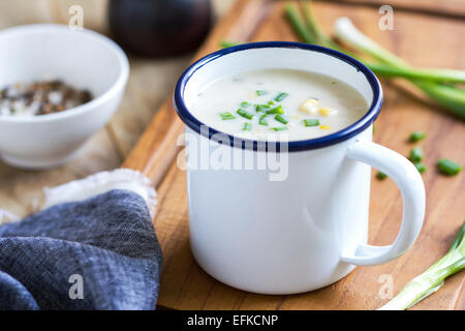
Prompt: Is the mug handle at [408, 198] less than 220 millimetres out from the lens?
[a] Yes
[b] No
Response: [b]

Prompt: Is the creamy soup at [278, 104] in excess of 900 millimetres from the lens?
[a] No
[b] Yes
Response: [a]

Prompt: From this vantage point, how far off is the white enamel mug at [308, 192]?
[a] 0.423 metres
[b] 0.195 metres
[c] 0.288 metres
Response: [a]

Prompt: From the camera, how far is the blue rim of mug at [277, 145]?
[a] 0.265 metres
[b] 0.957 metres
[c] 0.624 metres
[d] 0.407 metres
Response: [d]

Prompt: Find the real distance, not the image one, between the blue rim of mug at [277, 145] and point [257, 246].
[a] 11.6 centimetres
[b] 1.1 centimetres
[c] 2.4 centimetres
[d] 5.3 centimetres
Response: [d]

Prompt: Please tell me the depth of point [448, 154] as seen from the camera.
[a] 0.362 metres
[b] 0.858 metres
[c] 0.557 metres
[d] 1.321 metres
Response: [c]

